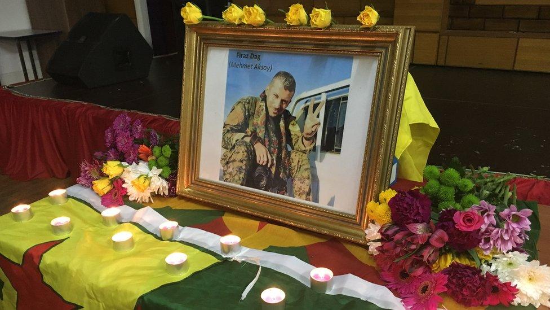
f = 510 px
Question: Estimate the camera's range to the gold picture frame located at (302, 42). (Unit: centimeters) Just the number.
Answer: 95.2

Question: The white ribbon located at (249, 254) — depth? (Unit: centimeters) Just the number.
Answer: 93.6

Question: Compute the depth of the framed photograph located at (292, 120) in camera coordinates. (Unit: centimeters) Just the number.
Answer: 97.8

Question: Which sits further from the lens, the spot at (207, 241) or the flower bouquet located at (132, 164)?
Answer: flower bouquet located at (132, 164)

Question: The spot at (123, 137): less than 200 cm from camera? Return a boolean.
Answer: True

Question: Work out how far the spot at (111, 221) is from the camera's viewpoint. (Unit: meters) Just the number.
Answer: 1.032

